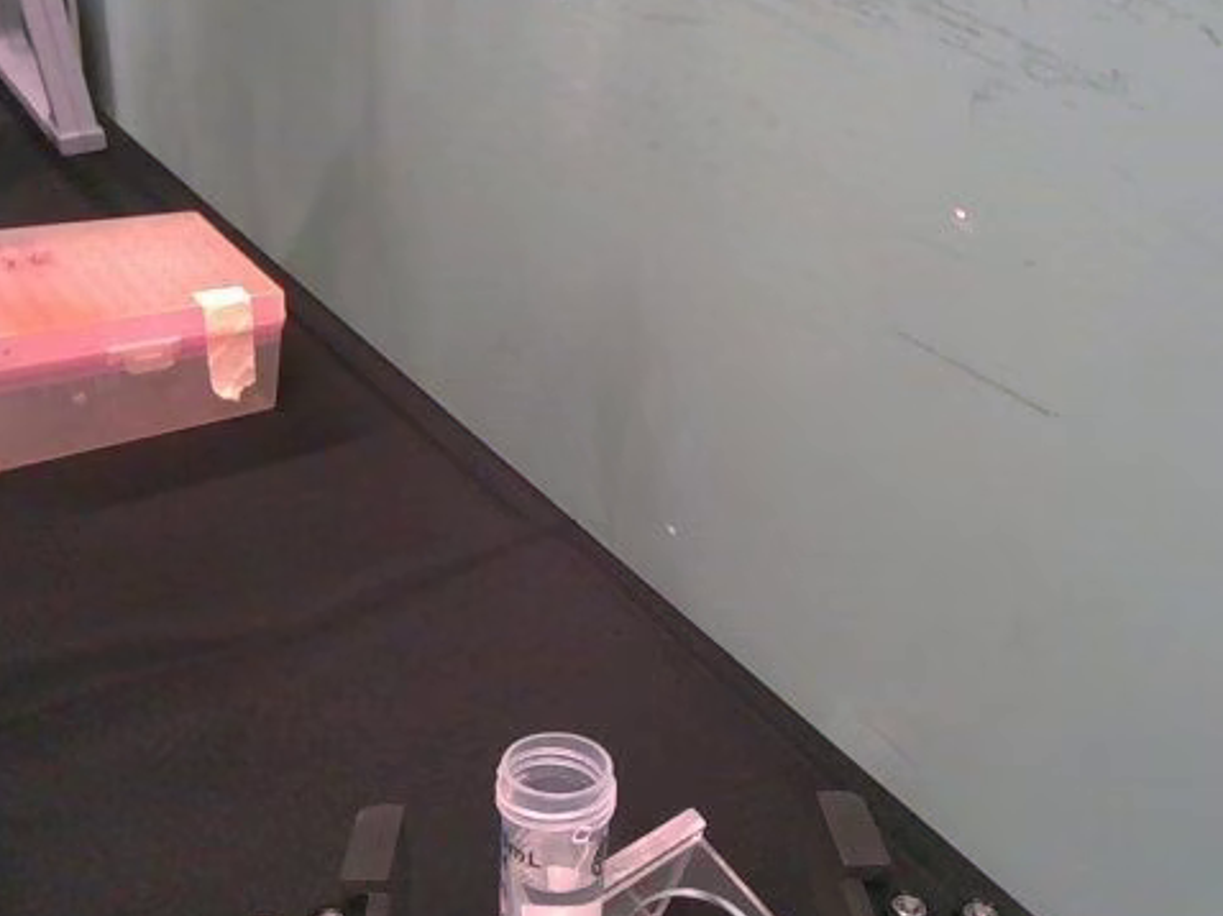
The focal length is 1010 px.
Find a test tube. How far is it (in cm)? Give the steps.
Pixel: (556, 779)
Edge pixels: (500, 891), (599, 891)
Span in the image = 599 − 500 = 99 px
Physical span ≈ 1.6 cm
Distance from the camera = focal length × physical span / span in the image = 1010 × 1.6 / 99 = 16.3 cm
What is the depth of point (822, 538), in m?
0.766
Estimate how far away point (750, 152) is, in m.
0.711
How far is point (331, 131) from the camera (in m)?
1.090
